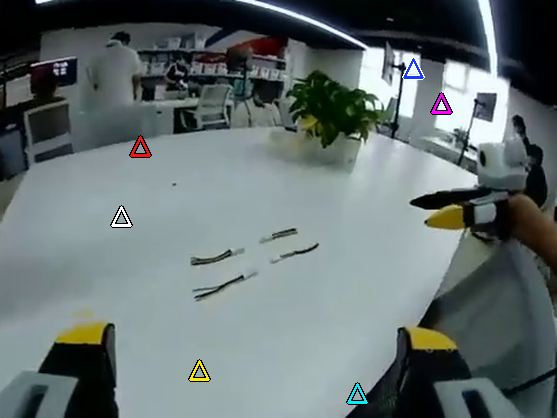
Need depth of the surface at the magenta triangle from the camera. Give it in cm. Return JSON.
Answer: {"estimate_cm": 436}
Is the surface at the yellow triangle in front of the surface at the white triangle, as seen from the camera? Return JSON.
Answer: {"estimate": true}
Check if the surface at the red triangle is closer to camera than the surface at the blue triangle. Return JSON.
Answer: {"estimate": true}
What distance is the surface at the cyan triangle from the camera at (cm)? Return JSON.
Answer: {"estimate_cm": 20}
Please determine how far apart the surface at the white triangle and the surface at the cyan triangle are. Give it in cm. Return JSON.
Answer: {"estimate_cm": 50}
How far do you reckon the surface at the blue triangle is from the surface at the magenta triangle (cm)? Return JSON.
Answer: {"estimate_cm": 106}
